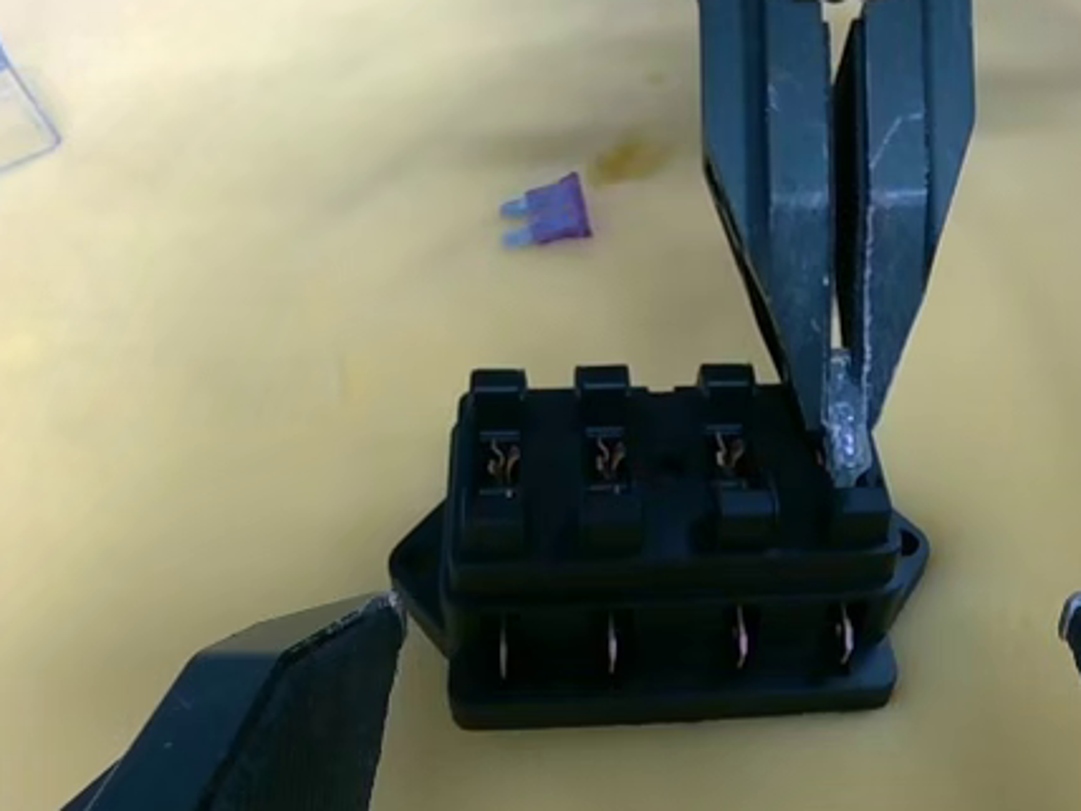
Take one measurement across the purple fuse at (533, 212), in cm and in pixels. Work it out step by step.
Actual size ~ 1.7 cm
Opposite edges: (504, 218), (584, 204)
Size in pixels = sqrt((584 - 504)**2 + (218 - 204)**2) = 81 px
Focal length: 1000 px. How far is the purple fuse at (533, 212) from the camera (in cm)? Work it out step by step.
Distance from the camera = focal length * actual size / size in pixels = 1000 * 1.7 / 81 = 21.0 cm
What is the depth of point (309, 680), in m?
0.078
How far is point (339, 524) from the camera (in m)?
0.168
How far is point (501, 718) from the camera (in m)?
0.140
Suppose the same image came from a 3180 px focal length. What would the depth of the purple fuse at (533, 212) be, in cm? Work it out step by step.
Distance from the camera = focal length * actual size / size in pixels = 3180 * 1.7 / 81 = 66.7 cm
